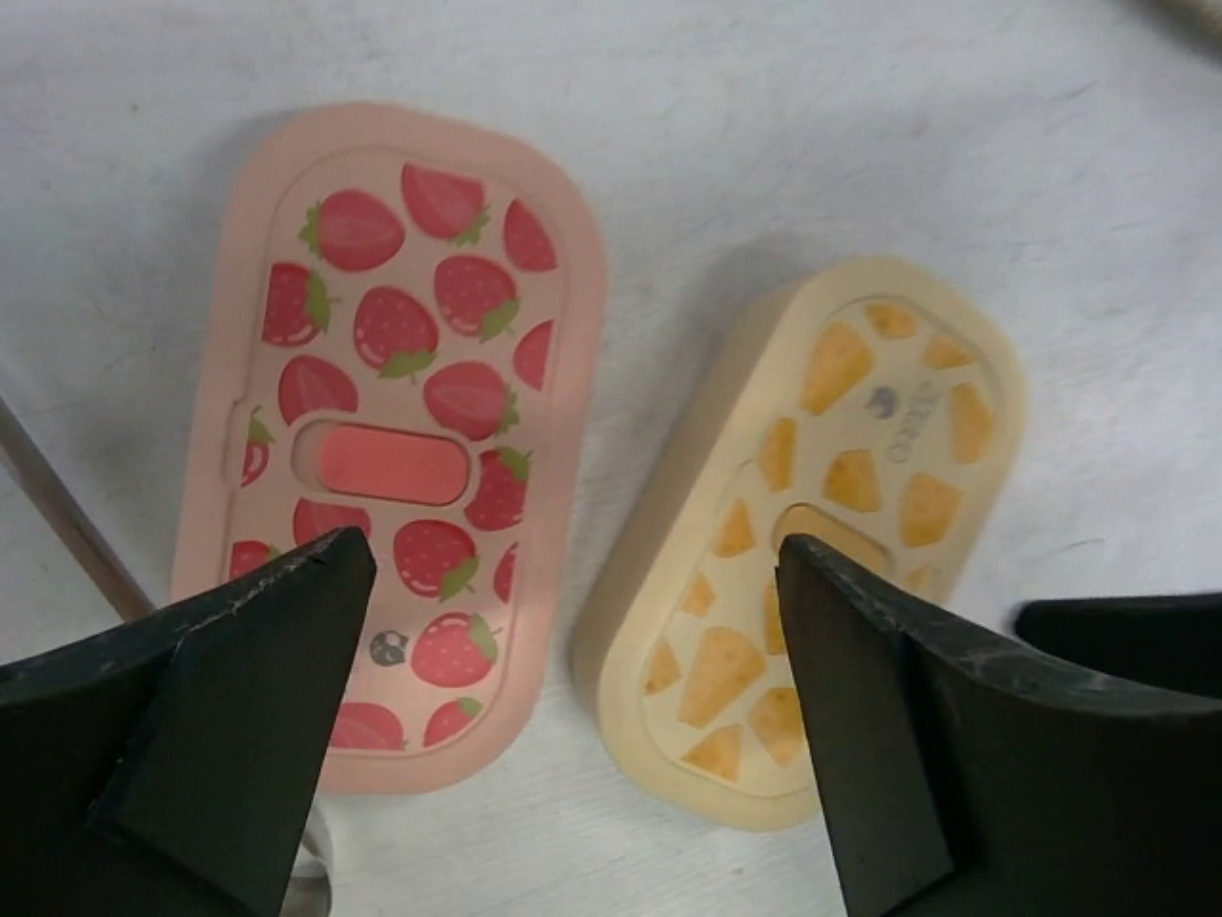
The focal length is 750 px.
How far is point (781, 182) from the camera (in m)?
0.28
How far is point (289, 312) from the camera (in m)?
0.19
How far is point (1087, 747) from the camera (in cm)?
5.5
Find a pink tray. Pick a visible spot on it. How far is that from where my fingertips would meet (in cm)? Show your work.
Where the fingertips would meet: at (569, 550), depth ~ 14.9 cm
Pink tray: at (409, 295), depth ~ 20.1 cm
Ahead = object depth - fingertip depth = 20.1 - 14.9 = 5.2 cm
Right of the fingertips ~ -4.5 cm
Down from the fingertips ~ -6.2 cm
Distance = sqrt(ahead**2 + right**2 + down**2) = sqrt(5.2**2 + (-4.5)**2 + (-6.2)**2) = 9.3 cm
